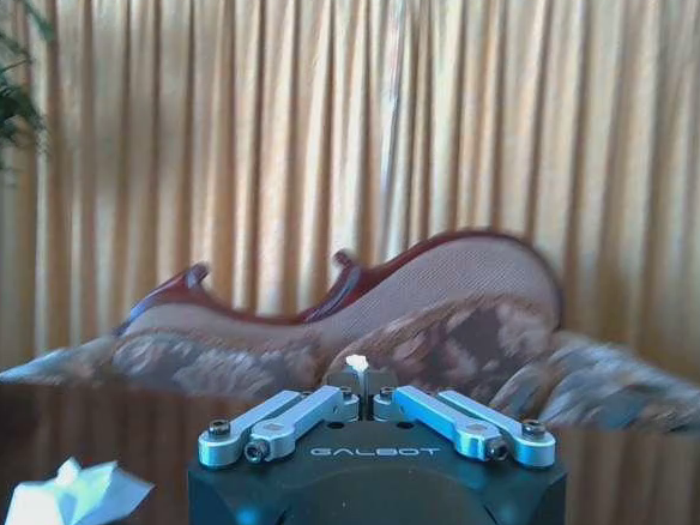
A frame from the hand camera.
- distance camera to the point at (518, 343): 144 cm
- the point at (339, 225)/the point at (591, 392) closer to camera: The point at (591, 392)
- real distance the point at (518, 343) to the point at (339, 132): 134 cm
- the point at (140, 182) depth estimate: 235 cm
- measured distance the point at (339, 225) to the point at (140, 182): 104 cm
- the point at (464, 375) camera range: 145 cm
